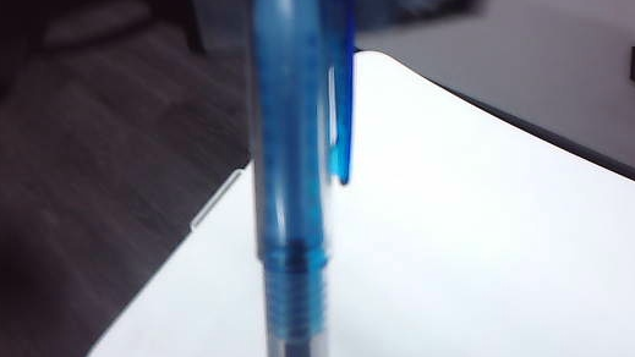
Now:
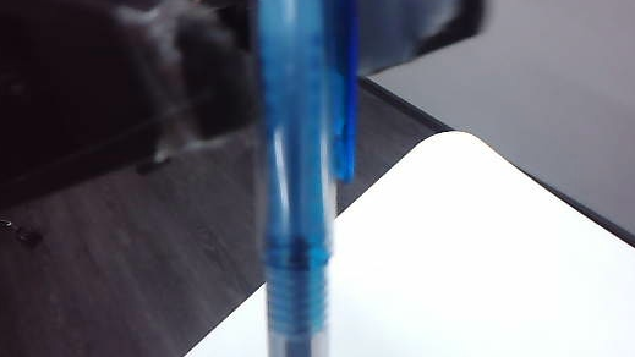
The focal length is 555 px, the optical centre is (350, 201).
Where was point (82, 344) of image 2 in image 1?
[26, 334]
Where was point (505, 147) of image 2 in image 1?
[429, 66]
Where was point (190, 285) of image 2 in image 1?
[129, 256]
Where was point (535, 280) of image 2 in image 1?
[461, 192]
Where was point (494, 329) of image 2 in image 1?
[426, 248]
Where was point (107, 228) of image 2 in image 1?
[29, 211]
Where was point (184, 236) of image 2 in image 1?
[113, 207]
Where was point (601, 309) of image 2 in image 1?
[527, 211]
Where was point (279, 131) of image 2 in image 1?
moved
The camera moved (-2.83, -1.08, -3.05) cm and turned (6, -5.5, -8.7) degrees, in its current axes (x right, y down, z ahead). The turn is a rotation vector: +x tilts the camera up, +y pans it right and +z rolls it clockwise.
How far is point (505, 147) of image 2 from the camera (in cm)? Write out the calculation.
Same point in image 1: (429, 66)
Lens distortion: small
Corrected for the turn = (429, 66) rotated by (-6, 5.5, 8.7) degrees = (497, 141)
Disparity in x = 497 - 505 = -8 px, too small to triangulate
Depth: about 140.2 cm
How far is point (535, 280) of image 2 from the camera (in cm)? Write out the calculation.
Same point in image 1: (461, 192)
Lens distortion: small
Corrected for the turn = (461, 192) rotated by (-6, 5.5, 8.7) degrees = (514, 272)
Disparity in x = 514 - 535 = -21 px
Pixels from centre = 514 - 350 = 164 px
Depth = (focal length * move right - pixels from centre * move ahead) / disparity = (555 * (-2.83) - 164 * (-3.05)) / (-21) = (-1570.65 - (-500.2)) / (-21) = -1070.45 / (-21) = 51.0 cm
